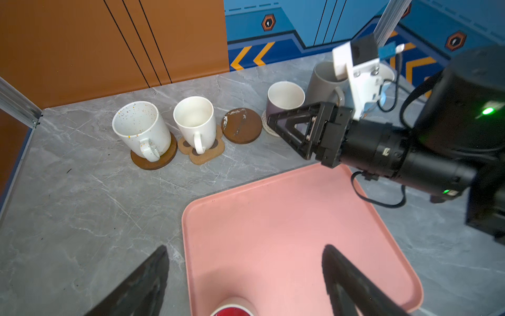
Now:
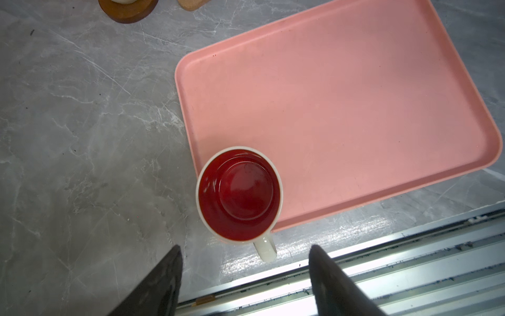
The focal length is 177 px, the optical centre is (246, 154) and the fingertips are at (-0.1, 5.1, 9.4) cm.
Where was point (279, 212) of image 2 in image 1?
out of view
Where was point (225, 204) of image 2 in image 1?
out of view
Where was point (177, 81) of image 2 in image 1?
[183, 221]
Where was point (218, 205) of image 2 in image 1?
out of view
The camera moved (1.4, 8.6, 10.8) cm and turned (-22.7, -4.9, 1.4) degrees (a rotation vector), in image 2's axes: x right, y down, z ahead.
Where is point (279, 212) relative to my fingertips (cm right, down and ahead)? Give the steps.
In image 1: out of view, so can't triangulate
Depth ≈ 16.0 cm
Right of the camera ≈ 3.0 cm
Down from the camera ≈ 4.9 cm
Offset = (right, down, depth) - fingertips = (3.0, 4.9, 16.0) - (-0.1, 5.1, 9.4) = (3.1, -0.2, 6.6) cm
Between the fingers? no
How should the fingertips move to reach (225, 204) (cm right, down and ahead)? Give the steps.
In image 1: out of view, so can't triangulate
Depth ≈ 23.8 cm
Right of the camera ≈ -2.8 cm
Down from the camera ≈ 6.2 cm
Offset = (right, down, depth) - fingertips = (-2.8, 6.2, 23.8) - (-0.1, 5.1, 9.4) = (-2.7, 1.1, 14.4) cm
Between the fingers? no
